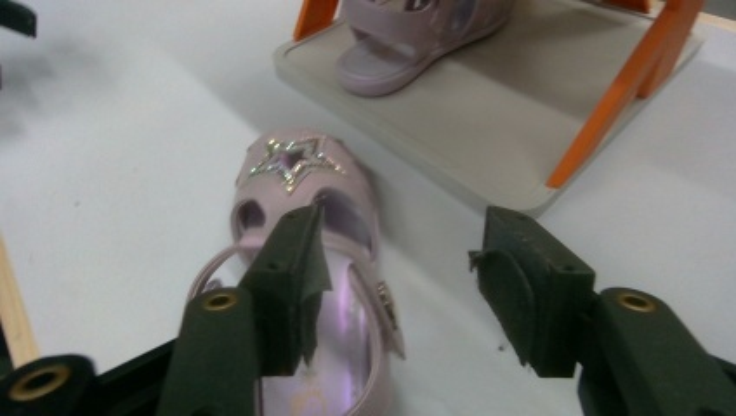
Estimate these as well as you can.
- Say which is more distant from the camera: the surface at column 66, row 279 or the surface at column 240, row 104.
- The surface at column 240, row 104
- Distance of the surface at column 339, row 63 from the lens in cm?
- Roughly 26.8cm
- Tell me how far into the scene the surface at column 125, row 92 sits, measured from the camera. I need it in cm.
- Roughly 30.3cm
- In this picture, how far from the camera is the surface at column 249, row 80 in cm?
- Roughly 30.2cm
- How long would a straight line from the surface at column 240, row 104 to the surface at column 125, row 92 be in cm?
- Roughly 10.3cm
